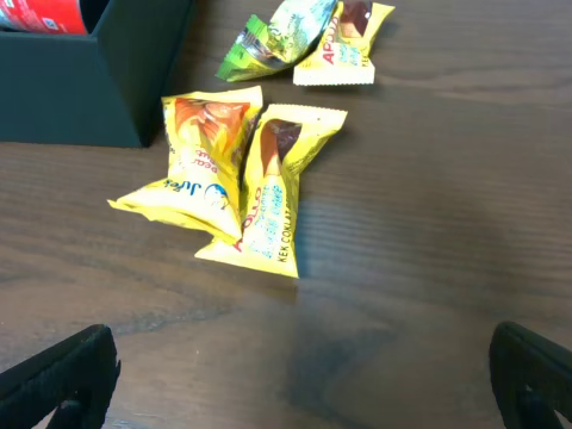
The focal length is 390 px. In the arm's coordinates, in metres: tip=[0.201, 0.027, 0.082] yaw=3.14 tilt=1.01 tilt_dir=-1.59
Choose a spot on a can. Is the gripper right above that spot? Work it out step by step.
Can: pixel (50, 17)
Spot straight below the gripper: (291, 405)
Error right in the image ~ -0.130 m
Error up in the image ~ 0.172 m
Image right, in the arm's axes = (cos(yaw), sin(yaw)) = (cos(3.14), sin(3.14)) = (-1.000, 0.002)
Image up, in the arm's axes = (-sin(yaw), cos(yaw)) = (-0.002, -1.000)
Move = error right * image right + error up * image up = -0.130 * (-1.000, 0.002) + 0.172 * (-0.002, -1.000) = (0.130, -0.172) m
Goal = tip + move = (0.201, 0.027) + (0.130, -0.172) = (0.331, -0.145) m
Length of the move = sqrt(0.130**2 + (-0.172)**2) = 0.216 m
Lined up (within 0.02 m)? 0.216 >= 0.02, so no
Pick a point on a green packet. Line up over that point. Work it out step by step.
Green packet: pixel (269, 47)
Spot straight below the gripper: (291, 405)
Error right in the image ~ -0.018 m
Error up in the image ~ 0.211 m
Image right, in the arm's axes = (cos(yaw), sin(yaw)) = (cos(3.14), sin(3.14)) = (-1.000, 0.002)
Image up, in the arm's axes = (-sin(yaw), cos(yaw)) = (-0.002, -1.000)
Move = error right * image right + error up * image up = -0.018 * (-1.000, 0.002) + 0.211 * (-0.002, -1.000) = (0.018, -0.211) m
Goal = tip + move = (0.201, 0.027) + (0.018, -0.211) = (0.219, -0.184) m
Length of the move = sqrt(0.018**2 + (-0.211)**2) = 0.212 m
Lined up before the move (within 0.02 m)? 0.212 >= 0.02, so no
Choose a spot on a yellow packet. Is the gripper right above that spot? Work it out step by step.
Yellow packet: pixel (190, 200)
Spot straight below the gripper: (291, 405)
Error right in the image ~ -0.050 m
Error up in the image ~ 0.083 m
Image right, in the arm's axes = (cos(yaw), sin(yaw)) = (cos(3.14), sin(3.14)) = (-1.000, 0.002)
Image up, in the arm's axes = (-sin(yaw), cos(yaw)) = (-0.002, -1.000)
Move = error right * image right + error up * image up = -0.050 * (-1.000, 0.002) + 0.083 * (-0.002, -1.000) = (0.050, -0.083) m
Goal = tip + move = (0.201, 0.027) + (0.050, -0.083) = (0.251, -0.056) m
Length of the move = sqrt(0.050**2 + (-0.083)**2) = 0.097 m
Lined up (within 0.02 m)? 0.097 >= 0.02, so no
